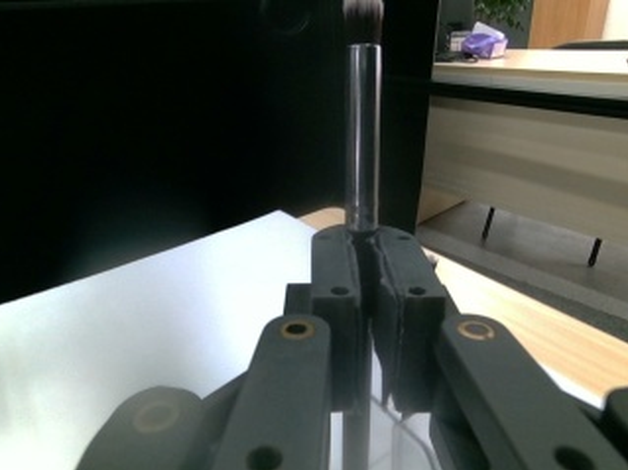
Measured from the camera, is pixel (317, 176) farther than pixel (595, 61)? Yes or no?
no
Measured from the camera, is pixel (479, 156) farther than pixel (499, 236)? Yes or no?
no
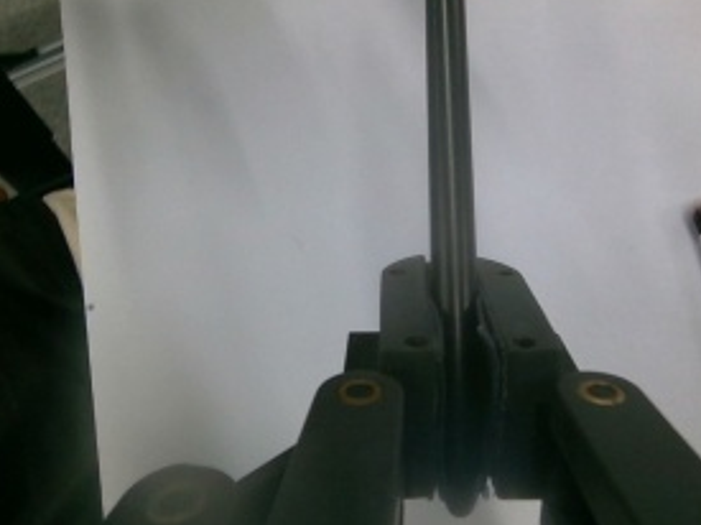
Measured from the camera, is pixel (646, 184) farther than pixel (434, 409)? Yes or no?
yes
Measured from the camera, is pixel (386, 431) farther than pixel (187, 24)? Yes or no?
no
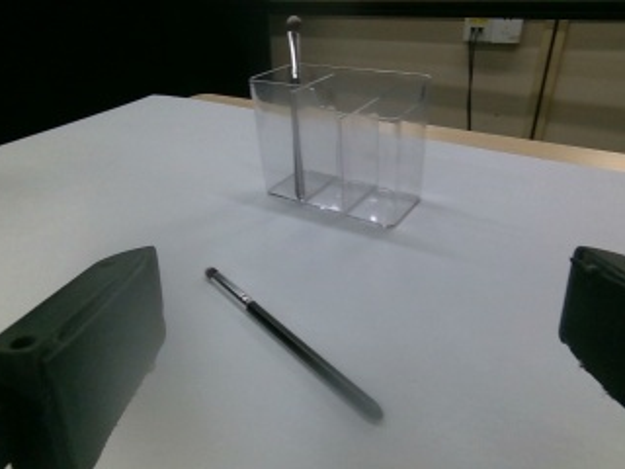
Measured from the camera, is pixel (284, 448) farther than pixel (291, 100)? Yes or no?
no
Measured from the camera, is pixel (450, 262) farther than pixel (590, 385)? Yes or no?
yes
